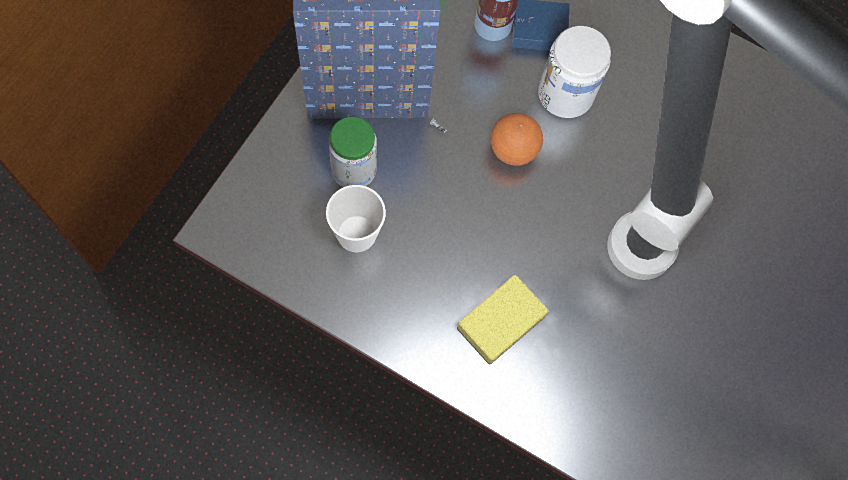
estimated 3D distance, the sponge at (502, 319) to point (634, 244): 0.22 m
the box at (539, 23) observed depth: 1.60 m
depth gap point (412, 458) vs the cup at (355, 217): 0.62 m
the sponge at (502, 319) z-depth: 1.43 m
sensor-to-jar at (574, 71) distance: 1.45 m
camera-to-point (634, 244) distance: 1.45 m
d(the box at (539, 23), the jar at (574, 71)): 0.18 m
